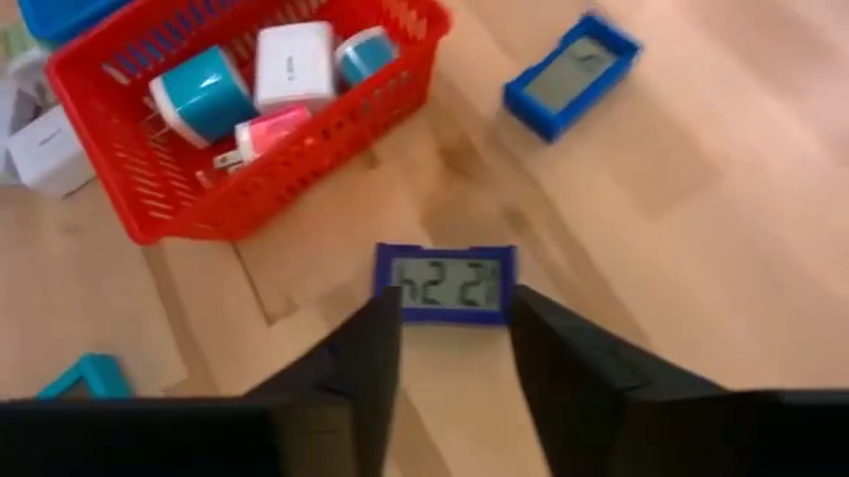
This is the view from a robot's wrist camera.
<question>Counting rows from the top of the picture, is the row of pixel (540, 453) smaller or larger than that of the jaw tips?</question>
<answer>The row number is larger for pixel (540, 453).</answer>
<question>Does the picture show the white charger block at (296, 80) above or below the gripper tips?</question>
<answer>The white charger block at (296, 80) appears above the gripper tips in the picture.</answer>
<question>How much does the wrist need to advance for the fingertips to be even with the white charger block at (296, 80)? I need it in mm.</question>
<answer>The gripper's remaining advance to be level with the white charger block at (296, 80) is 122 mm.</answer>
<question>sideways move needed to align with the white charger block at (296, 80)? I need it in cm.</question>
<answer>The lateral move that lines the hand up with the white charger block at (296, 80) is 7.1 cm to the left.</answer>
